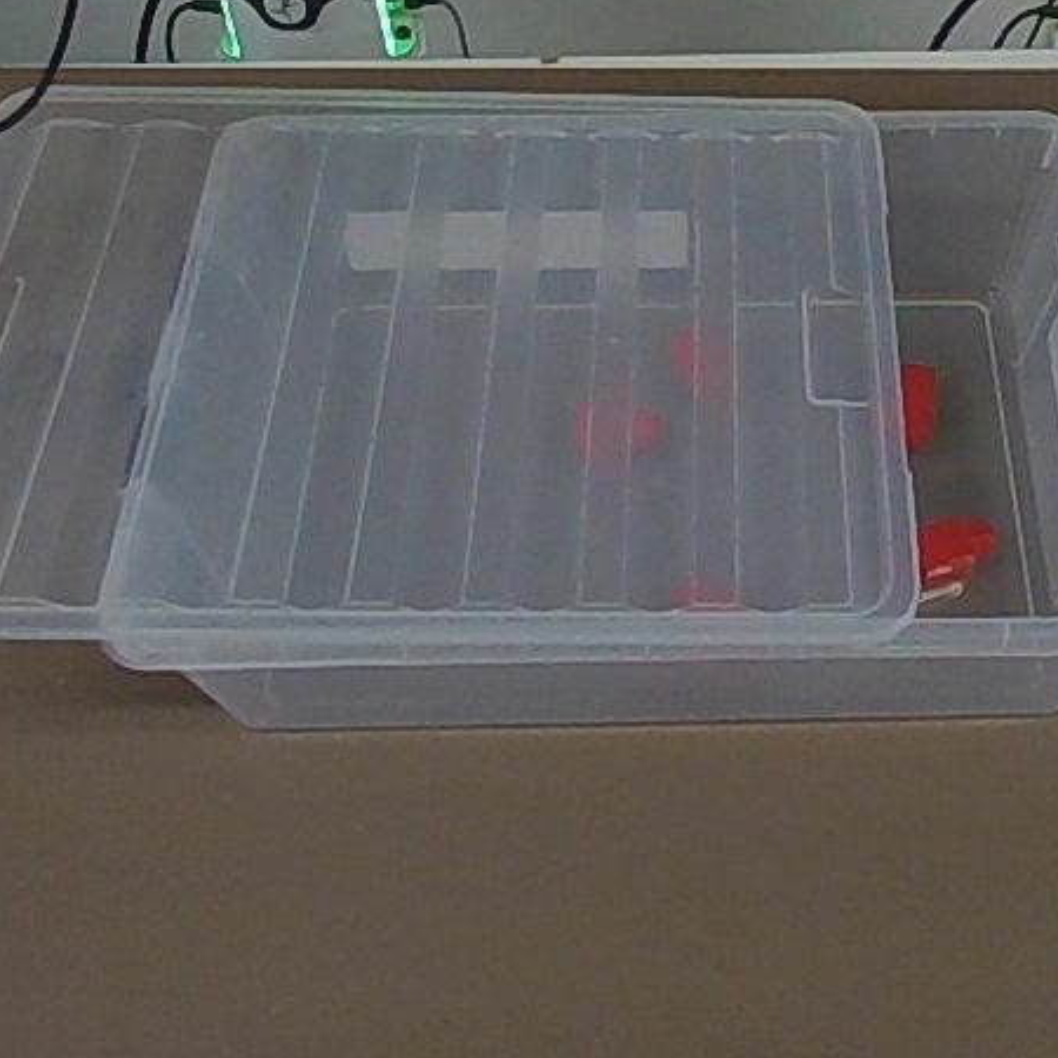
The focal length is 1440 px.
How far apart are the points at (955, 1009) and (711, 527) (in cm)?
30.7
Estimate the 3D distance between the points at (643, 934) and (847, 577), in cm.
25.2
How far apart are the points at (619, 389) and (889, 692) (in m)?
0.268
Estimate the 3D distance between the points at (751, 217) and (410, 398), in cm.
24.2
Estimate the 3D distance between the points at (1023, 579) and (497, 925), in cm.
39.8
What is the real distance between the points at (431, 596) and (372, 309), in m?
0.196
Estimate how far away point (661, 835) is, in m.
0.866
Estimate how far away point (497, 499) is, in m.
0.795
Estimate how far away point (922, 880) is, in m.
0.856
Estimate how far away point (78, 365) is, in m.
0.837
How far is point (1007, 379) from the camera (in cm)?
106.2
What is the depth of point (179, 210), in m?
0.908
